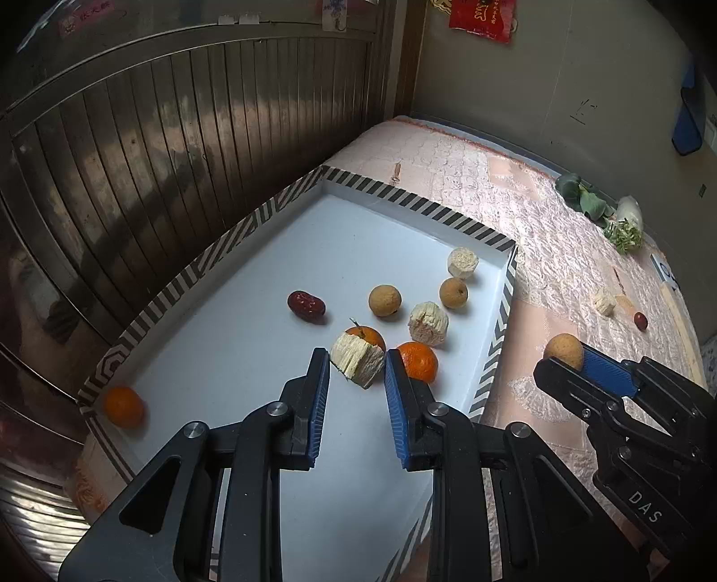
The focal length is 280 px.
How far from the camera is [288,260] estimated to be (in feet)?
0.788

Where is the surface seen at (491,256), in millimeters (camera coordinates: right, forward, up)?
(137, 251, 37)

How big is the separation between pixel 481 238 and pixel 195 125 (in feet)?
1.000

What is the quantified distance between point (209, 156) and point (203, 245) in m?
0.104

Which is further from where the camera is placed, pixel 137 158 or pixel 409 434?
pixel 137 158

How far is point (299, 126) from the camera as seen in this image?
1.173ft

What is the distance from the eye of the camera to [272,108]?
0.939 ft

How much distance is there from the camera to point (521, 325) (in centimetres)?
21.6

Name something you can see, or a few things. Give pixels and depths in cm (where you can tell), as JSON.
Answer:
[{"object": "pale cut chunk", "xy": [359, 363], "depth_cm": 11.5}, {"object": "brown round fruit", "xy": [563, 349], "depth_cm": 11.3}, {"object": "red date", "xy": [641, 320]}]

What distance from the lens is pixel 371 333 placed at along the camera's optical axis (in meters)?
0.170

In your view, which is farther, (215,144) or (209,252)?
(215,144)

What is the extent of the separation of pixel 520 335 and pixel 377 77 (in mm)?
600

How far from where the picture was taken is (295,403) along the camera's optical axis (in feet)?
0.276

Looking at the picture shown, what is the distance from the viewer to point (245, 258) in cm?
23.4

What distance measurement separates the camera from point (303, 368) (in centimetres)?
18.1

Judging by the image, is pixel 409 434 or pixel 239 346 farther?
pixel 239 346

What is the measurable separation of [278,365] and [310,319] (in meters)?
0.043

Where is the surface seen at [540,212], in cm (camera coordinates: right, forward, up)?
(29.7, 35.4, 12.8)
